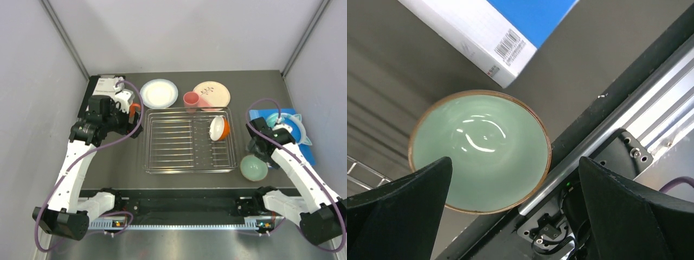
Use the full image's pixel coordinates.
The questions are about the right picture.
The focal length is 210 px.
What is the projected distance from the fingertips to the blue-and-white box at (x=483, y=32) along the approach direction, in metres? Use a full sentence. In the gripper's forward direction, the gap from the tips to the blue-and-white box at (x=483, y=32) measures 0.109 metres.
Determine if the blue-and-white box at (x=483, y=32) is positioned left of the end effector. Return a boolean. true
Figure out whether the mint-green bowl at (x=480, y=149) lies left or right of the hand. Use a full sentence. To reach the mint-green bowl at (x=480, y=149), the hand has to go left.
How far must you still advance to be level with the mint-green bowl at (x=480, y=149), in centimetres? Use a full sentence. Along the gripper's pointing direction, the mint-green bowl at (x=480, y=149) lies ahead of the fingertips by 5.3 centimetres.
